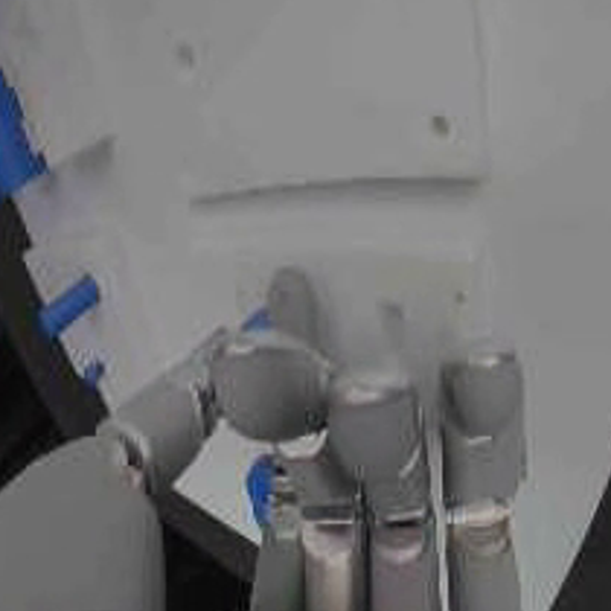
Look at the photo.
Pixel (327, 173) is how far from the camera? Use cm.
Maybe 11.7 centimeters.
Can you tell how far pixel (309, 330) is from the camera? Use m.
The depth is 0.131 meters.
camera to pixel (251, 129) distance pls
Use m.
0.125 meters or so.
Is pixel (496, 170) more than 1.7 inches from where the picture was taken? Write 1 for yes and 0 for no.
1
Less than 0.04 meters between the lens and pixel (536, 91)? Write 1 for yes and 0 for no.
0
